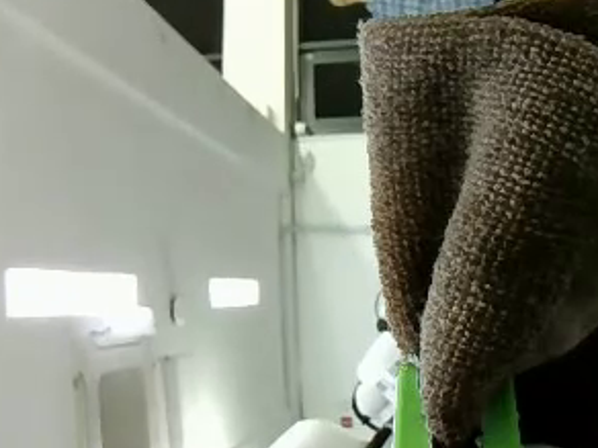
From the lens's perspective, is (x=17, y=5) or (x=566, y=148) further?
(x=17, y=5)

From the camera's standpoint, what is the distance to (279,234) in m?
5.908

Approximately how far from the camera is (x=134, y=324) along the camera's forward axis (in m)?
3.437

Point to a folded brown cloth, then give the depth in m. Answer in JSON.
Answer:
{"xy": [562, 230], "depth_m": 0.110}

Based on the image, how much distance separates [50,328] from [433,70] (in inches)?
111.97

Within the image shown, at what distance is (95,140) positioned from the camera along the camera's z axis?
3202 mm

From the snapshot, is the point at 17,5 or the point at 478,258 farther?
the point at 17,5

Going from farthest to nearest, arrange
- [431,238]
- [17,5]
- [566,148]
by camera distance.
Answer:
1. [17,5]
2. [431,238]
3. [566,148]

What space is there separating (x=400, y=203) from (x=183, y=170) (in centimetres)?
412.5

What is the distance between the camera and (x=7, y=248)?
2.530 metres

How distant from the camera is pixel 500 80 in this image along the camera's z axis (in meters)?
0.116

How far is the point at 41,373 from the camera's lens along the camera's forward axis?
2666mm

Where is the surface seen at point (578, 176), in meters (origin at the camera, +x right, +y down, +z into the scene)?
(0.042, -0.007, 0.108)

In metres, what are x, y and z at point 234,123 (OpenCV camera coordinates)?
(-0.450, -0.677, 5.088)

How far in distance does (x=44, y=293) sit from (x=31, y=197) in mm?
359

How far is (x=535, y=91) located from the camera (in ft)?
0.363

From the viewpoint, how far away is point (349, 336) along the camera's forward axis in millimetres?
6072

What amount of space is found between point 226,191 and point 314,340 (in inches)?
71.79
